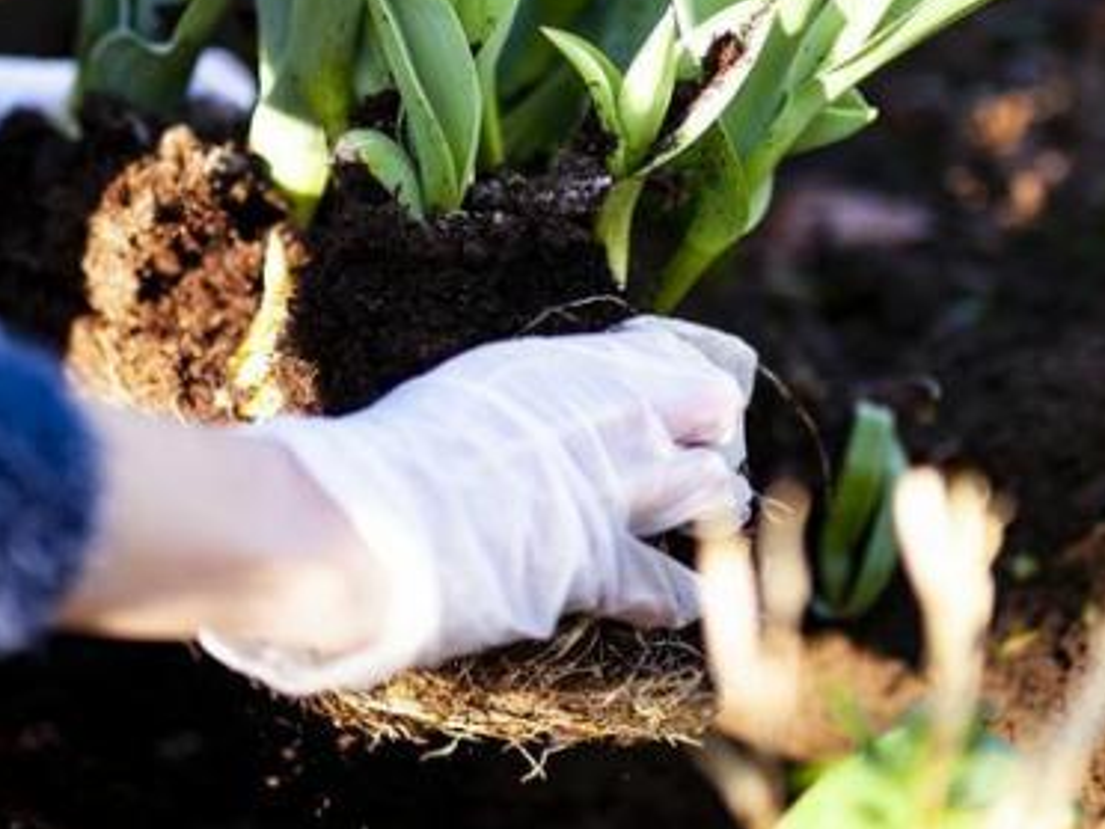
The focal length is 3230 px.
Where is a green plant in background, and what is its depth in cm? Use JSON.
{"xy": [862, 518], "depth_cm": 107.5}
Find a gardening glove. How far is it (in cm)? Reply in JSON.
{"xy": [524, 491], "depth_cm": 83.2}
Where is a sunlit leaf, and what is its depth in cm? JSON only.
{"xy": [426, 75], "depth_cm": 93.5}
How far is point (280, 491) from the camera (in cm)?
78.3
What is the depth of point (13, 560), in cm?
74.8
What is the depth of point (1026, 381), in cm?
117.2
